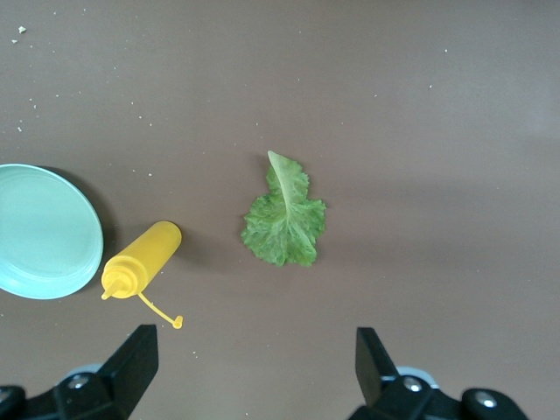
Operator: The green lettuce leaf — how much sideways and how much up or down to line up, in centimeters?
Robot: It needs 1.7 cm to the right and 1.2 cm up.
Operator: How far is it, along the gripper's heading, from the fingertips to the green lettuce leaf, in centimeters?
Robot: About 30.6 cm along the axis.
Operator: How far must the jaws travel forward to reach the level of the yellow squeeze bottle, in centimeters?
Robot: The yellow squeeze bottle is 18.4 cm ahead.
Operator: I need to line up with the yellow squeeze bottle. How far sideways, in centimeters?
Robot: Looks like 14.6 cm to the left.
